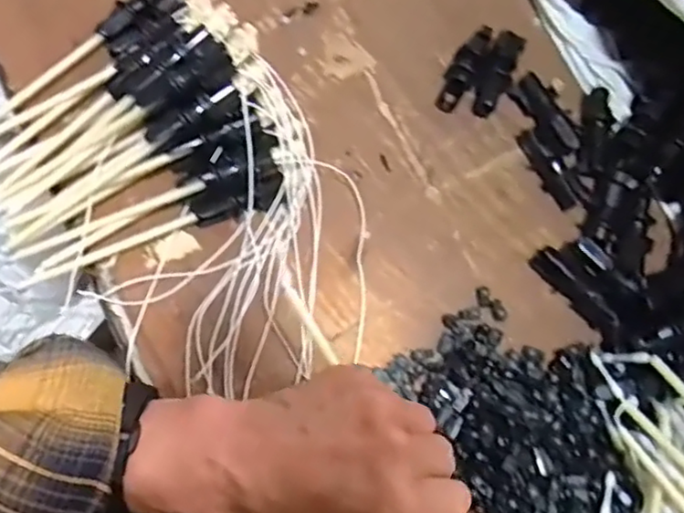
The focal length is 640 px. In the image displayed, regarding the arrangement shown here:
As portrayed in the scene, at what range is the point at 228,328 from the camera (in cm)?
42.6

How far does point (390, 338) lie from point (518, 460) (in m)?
0.11

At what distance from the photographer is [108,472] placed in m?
0.25

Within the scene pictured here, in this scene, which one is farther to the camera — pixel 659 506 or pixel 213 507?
pixel 659 506

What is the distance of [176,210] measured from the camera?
1.431 ft

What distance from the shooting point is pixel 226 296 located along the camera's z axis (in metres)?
0.43

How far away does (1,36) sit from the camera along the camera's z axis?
47.9 cm

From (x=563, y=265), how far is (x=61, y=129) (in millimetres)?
357

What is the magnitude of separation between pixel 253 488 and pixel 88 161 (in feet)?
0.86

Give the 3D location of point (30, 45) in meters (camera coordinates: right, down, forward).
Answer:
(-0.242, -0.164, 0.484)

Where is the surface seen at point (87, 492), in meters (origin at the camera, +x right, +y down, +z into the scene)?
(-0.100, 0.092, 0.245)

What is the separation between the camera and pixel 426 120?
48.9 cm

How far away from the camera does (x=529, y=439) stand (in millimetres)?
405

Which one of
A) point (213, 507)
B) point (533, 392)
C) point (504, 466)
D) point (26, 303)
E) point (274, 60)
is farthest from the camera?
point (26, 303)

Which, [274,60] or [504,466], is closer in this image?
[504,466]

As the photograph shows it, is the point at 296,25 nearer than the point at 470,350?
No

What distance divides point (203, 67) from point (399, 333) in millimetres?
218

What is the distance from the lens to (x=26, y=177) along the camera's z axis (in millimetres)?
421

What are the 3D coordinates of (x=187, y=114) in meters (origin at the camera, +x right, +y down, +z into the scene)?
(-0.099, -0.091, 0.405)

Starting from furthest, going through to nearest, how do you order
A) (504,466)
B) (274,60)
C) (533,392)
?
(274,60) → (533,392) → (504,466)

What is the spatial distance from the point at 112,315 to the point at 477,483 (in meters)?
0.25

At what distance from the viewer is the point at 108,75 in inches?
17.33

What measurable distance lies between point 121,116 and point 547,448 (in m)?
0.35
